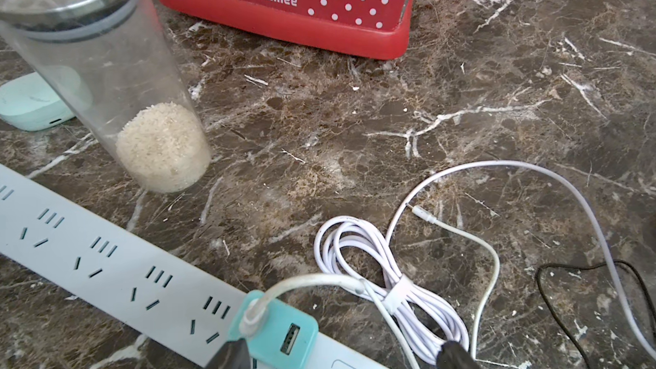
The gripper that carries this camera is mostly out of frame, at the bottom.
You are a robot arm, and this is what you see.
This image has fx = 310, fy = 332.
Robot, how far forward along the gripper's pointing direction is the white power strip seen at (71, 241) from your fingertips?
9.9 centimetres
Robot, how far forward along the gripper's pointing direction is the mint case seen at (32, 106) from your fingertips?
18.5 centimetres
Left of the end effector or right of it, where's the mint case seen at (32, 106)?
Left
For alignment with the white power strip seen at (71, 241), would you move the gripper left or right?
Left
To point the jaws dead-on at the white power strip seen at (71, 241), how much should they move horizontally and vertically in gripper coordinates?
Left 17.4 centimetres, down 3.4 centimetres
